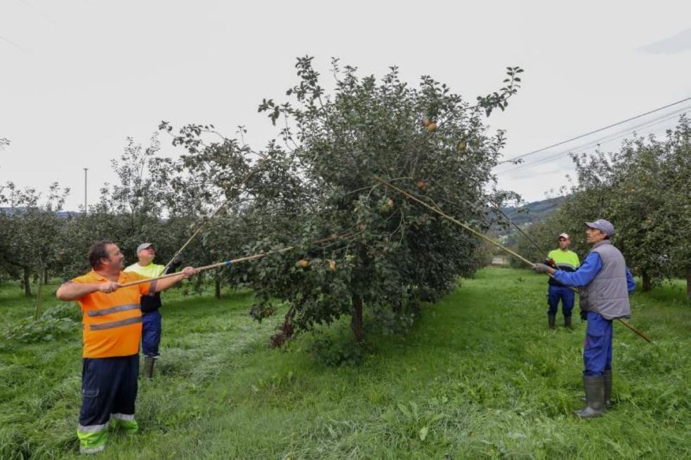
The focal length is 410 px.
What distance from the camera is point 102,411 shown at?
372cm

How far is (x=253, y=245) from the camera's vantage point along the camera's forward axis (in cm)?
486

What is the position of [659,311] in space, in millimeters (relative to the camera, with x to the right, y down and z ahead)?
(7045, 1826, 9195)

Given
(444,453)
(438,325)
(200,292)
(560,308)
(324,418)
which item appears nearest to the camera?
(444,453)

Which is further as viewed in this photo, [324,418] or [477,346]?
[477,346]

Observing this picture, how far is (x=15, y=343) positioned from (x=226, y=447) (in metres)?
6.62

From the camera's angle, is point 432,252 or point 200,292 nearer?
point 432,252

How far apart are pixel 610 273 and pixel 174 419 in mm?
4675

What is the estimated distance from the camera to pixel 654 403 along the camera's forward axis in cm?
404

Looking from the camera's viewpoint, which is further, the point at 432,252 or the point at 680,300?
the point at 680,300

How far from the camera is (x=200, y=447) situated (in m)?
3.62

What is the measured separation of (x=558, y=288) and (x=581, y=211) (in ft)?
21.6

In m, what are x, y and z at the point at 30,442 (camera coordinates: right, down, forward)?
(-2.90, 1.95, 3.77)

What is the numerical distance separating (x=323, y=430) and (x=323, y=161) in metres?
2.91

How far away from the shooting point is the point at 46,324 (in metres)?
8.59

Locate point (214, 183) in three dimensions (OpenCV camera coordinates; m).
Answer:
(-1.86, -0.66, 5.82)

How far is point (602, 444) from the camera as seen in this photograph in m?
3.36

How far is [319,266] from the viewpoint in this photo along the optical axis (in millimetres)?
4270

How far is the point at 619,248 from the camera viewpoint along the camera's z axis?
1085cm

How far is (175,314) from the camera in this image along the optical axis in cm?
1218

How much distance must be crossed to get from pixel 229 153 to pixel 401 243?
272 centimetres

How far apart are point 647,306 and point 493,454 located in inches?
371

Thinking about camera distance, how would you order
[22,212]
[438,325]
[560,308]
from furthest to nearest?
[22,212]
[560,308]
[438,325]
